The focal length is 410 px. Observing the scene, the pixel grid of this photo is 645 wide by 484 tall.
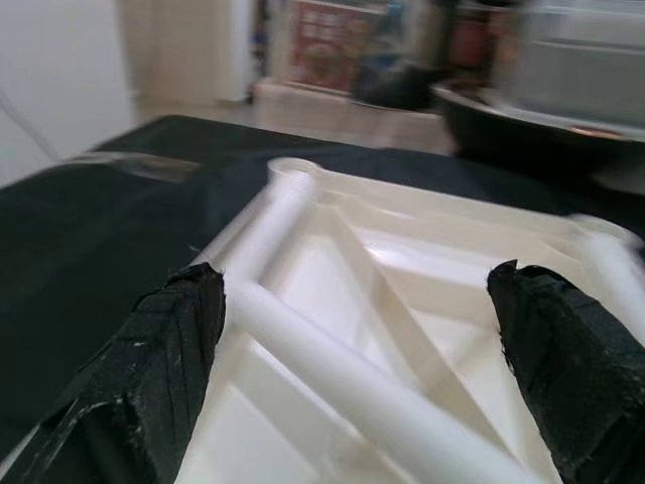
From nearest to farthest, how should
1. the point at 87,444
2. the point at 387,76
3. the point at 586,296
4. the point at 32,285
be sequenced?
the point at 87,444 → the point at 586,296 → the point at 32,285 → the point at 387,76

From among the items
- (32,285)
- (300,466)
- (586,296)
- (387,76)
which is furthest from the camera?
(387,76)

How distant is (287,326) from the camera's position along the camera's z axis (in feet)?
0.683

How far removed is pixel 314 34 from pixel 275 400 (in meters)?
0.909

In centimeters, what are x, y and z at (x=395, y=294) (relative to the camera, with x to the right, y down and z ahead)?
(5.2, 3.9, 28.7)

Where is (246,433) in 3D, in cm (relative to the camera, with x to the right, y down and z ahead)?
(-3.8, 9.8, 20.7)

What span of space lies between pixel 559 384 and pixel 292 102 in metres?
0.991

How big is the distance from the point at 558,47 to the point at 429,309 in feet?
1.465

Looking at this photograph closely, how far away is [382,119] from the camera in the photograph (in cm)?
96.2

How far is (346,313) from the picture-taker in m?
0.297

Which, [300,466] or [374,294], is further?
[374,294]

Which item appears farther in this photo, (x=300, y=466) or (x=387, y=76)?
(x=387, y=76)

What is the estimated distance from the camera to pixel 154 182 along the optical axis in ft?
1.500

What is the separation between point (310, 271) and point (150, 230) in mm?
157

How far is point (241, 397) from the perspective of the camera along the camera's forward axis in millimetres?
220

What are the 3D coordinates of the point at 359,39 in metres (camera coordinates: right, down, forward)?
(0.086, -0.451, 0.922)

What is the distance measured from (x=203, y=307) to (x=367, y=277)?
244 mm

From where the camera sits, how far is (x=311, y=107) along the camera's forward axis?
0.988 meters

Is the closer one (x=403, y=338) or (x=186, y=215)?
(x=403, y=338)

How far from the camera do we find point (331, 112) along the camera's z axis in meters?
0.983

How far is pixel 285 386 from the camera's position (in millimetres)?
234

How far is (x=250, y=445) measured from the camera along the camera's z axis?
0.202 metres

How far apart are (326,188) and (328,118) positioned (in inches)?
24.50
